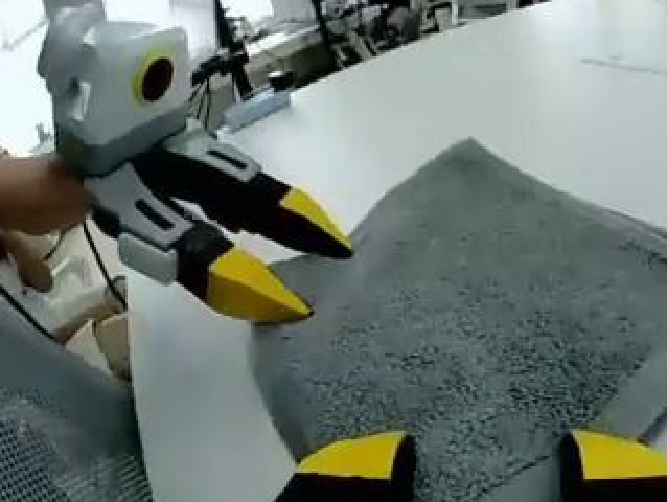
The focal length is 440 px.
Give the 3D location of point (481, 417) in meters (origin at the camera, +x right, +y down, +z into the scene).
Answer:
(0.042, 0.050, 0.120)

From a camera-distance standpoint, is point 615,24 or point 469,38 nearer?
point 615,24

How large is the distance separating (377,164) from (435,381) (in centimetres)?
27.0

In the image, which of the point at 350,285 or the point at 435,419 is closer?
the point at 435,419

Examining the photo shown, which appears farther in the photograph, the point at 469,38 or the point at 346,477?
the point at 469,38

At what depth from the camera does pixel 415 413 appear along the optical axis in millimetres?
132

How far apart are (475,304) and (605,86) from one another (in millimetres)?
346

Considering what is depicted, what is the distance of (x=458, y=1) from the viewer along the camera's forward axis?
2.644 meters

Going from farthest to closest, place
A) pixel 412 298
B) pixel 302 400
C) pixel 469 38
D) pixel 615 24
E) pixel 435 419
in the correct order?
pixel 469 38 → pixel 615 24 → pixel 412 298 → pixel 302 400 → pixel 435 419

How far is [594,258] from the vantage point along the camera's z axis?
0.478 ft

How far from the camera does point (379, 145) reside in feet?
1.370

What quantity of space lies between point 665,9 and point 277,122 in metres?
0.769

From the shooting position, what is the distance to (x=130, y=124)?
20.0cm

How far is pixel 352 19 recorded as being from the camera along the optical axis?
2116 mm

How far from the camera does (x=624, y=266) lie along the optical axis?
0.135 meters

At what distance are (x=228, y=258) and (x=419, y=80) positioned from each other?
1.531ft

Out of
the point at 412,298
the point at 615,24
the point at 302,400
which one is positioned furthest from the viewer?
the point at 615,24

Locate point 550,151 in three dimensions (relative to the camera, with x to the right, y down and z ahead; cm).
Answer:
(15.9, -7.5, 29.4)

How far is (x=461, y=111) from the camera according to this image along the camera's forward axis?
418 millimetres

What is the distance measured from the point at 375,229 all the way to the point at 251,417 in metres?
0.117

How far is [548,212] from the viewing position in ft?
0.581

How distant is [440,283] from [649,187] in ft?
0.528

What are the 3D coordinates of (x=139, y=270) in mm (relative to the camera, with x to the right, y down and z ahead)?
(-97, 10, 202)
